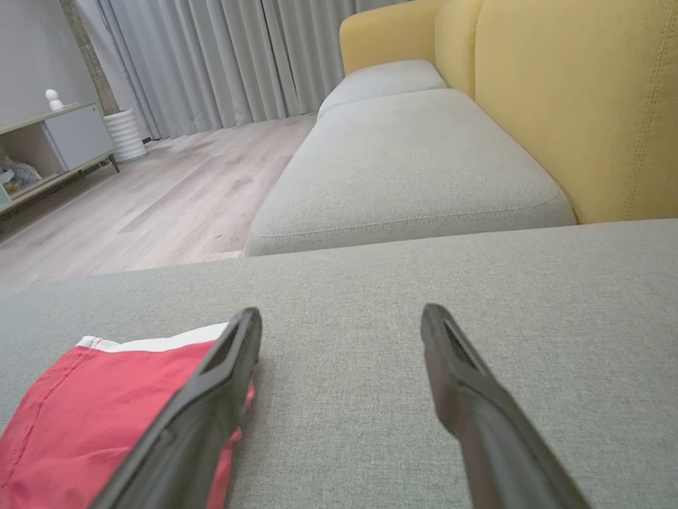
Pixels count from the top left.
What is the distance between the camera and the spot at pixel 104,31? In centimeters, please. -> 349.8
Is the spot at pixel 516,317 more than 26 centimetres from where the picture was taken? -> Yes.
So which is further, the spot at pixel 601,92 or the spot at pixel 557,319? -> spot at pixel 601,92
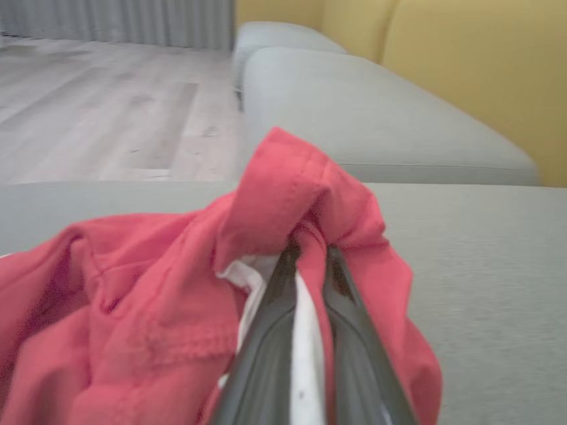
What is the distance between the camera and the spot at pixel 272,35? In centimeters, please. -> 177.7
Is the spot at pixel 384,57 more than 100 centimetres from where the picture was taken? -> Yes.
So which is further, the spot at pixel 476,292 or the spot at pixel 415,151? -> spot at pixel 415,151
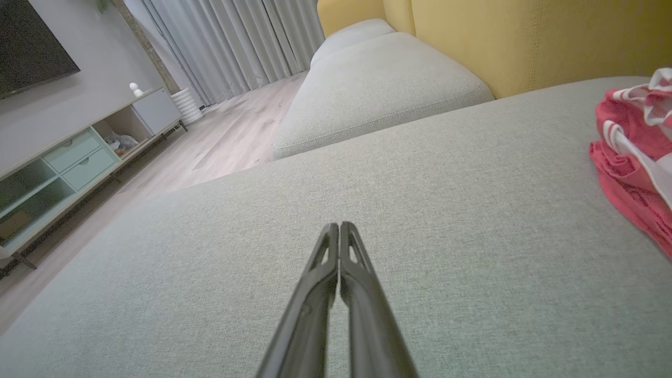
What is the distance between the camera and the spot at pixel 61,115? In centimeters, please. -> 197.5
Is the spot at pixel 307,24 more than 600 centimetres from where the picture was taken? -> No.
So which is further, the spot at pixel 310,81 or the spot at pixel 272,55? -> spot at pixel 272,55
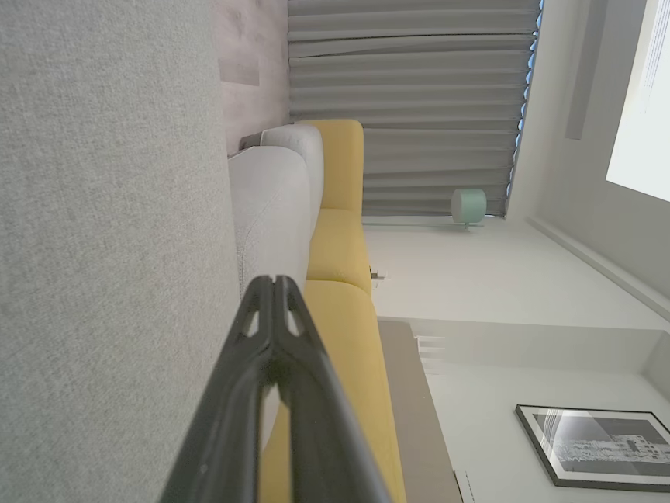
What is the distance between the camera and the spot at pixel 146,239? In centimeters, please. -> 19.9
Is the spot at pixel 492,459 more than 80 centimetres from where the picture was taken? -> Yes.
So which is further, the spot at pixel 114,282 or the spot at pixel 168,382? -> spot at pixel 168,382
